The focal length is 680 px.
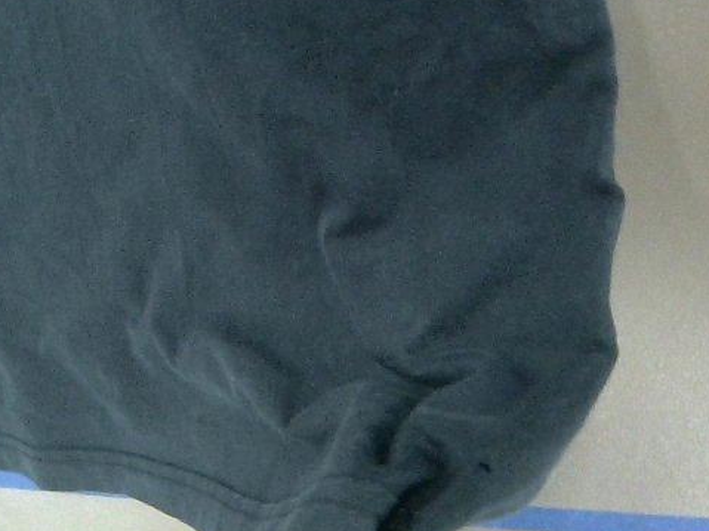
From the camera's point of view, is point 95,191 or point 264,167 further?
point 95,191

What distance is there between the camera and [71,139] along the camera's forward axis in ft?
0.828

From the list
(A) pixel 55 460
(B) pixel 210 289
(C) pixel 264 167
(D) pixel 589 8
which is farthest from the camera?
(A) pixel 55 460

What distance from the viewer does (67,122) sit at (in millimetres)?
251

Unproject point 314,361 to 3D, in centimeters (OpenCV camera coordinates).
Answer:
(-1.4, 3.3, 23.8)

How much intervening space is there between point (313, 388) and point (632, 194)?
0.393 ft

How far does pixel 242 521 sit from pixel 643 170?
0.193m

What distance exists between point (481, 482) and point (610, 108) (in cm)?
10.6

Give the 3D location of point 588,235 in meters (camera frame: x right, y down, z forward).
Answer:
(0.066, -0.008, 0.198)

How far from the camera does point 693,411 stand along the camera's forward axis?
21.5cm

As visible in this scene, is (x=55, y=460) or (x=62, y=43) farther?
(x=55, y=460)

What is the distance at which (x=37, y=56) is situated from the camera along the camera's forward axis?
0.246m

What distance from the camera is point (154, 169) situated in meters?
0.243

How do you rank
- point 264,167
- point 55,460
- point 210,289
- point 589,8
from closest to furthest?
point 589,8 < point 264,167 < point 210,289 < point 55,460

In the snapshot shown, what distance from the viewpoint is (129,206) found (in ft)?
0.825

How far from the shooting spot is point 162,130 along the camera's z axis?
0.238 m

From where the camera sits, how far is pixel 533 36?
0.190m

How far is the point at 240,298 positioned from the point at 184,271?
24mm

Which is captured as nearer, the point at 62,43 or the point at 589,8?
the point at 589,8

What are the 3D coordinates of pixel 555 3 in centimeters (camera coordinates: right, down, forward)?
(5.4, -7.1, 18.5)

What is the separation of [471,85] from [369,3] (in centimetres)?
3.9

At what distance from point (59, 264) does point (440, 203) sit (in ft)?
0.516

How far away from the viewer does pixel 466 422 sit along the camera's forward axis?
0.188m
